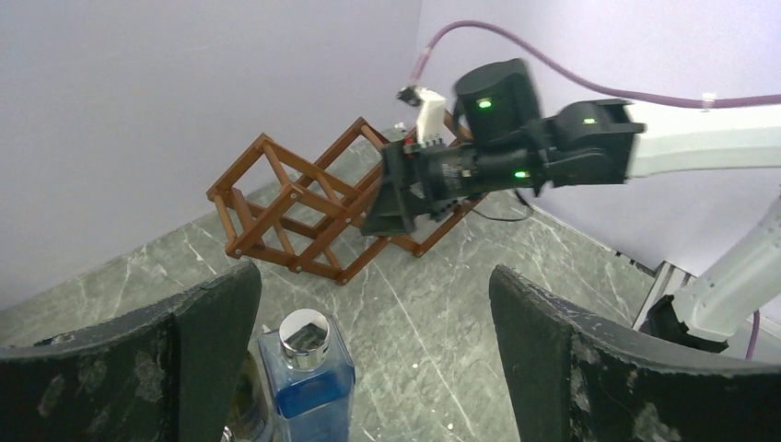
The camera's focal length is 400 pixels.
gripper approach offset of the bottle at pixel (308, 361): 14 mm
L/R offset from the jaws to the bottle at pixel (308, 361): 48 mm to the left
